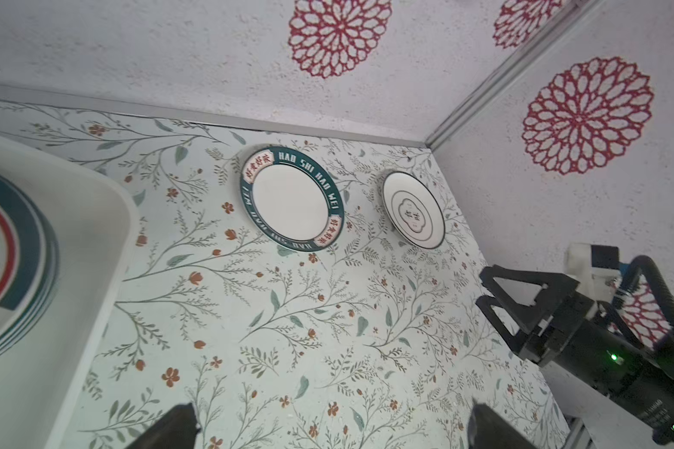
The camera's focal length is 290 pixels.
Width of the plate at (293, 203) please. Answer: 17.6 cm.
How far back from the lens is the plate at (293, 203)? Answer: 46.5 cm.
